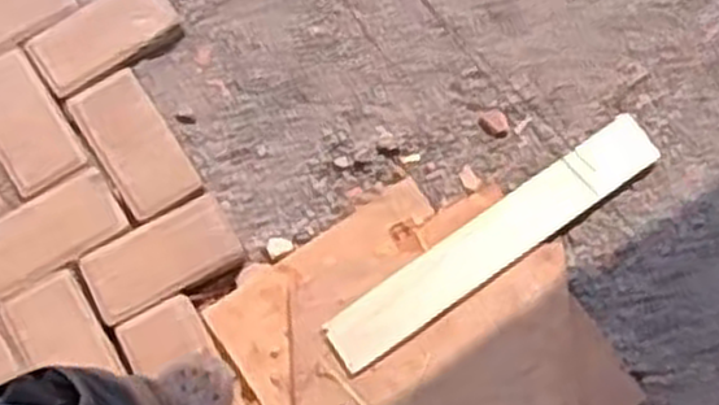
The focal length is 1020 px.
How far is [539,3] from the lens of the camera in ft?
5.037

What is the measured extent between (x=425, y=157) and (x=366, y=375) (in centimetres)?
32.4

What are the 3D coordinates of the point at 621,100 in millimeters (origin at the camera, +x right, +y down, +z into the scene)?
(387, -151, 1494)

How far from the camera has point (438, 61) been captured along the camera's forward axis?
1502 millimetres

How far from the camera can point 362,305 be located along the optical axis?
140.6cm

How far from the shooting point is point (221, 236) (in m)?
1.405

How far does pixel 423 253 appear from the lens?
1.429 meters

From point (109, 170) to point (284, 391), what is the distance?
0.390 m

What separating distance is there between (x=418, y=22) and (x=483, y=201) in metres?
0.287

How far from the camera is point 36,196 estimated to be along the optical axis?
1.414 m

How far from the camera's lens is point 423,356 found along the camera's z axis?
55.48 inches

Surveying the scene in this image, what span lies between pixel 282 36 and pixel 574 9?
1.458 ft

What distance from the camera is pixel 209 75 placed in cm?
149.6

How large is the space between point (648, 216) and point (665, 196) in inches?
1.60

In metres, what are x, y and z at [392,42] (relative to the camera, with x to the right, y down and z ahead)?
(0.049, -0.239, 1.513)

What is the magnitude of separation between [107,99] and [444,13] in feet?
1.668

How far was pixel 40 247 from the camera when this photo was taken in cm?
140.0

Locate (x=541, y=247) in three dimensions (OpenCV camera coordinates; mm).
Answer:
(258, 63, 1435)
